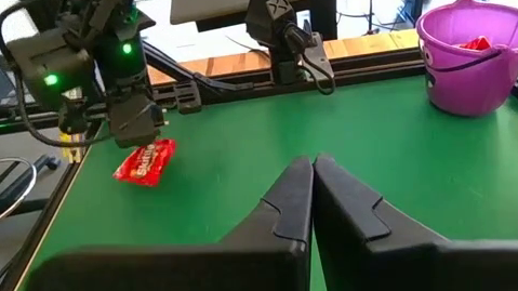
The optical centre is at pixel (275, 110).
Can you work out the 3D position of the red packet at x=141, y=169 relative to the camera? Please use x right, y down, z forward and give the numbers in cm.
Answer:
(-19.9, 8.5, 49.7)
